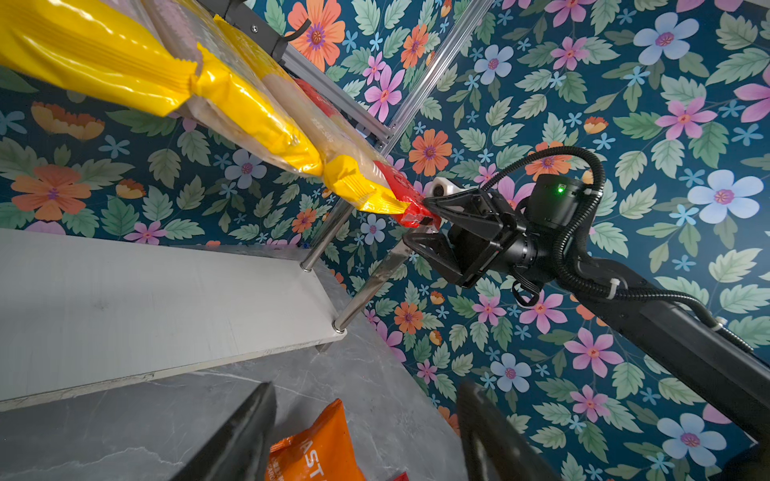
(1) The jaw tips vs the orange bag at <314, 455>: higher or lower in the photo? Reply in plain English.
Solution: The jaw tips are higher in the photo.
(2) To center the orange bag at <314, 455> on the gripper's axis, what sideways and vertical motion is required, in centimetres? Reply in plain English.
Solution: The alignment correction needed for the orange bag at <314, 455> in the gripper's frame is 7.4 centimetres to the left and 29.2 centimetres down.
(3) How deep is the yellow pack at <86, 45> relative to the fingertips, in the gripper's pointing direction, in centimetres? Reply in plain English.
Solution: Along the gripper's pointing direction, the yellow pack at <86, 45> lies ahead of the fingertips by 3.8 centimetres.
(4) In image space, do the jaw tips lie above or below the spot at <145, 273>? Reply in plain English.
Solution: The jaw tips appear below the spot at <145, 273> in the camera image.
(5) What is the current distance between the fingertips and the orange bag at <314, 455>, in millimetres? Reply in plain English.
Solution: The orange bag at <314, 455> lies roughly 328 millimetres from the fingertips.
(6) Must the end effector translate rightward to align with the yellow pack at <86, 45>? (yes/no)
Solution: No
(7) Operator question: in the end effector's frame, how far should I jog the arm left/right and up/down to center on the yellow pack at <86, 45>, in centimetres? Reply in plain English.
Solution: To center the yellow pack at <86, 45> on the tool axis, the gripper moves 8.9 centimetres to the left and 10.2 centimetres up.
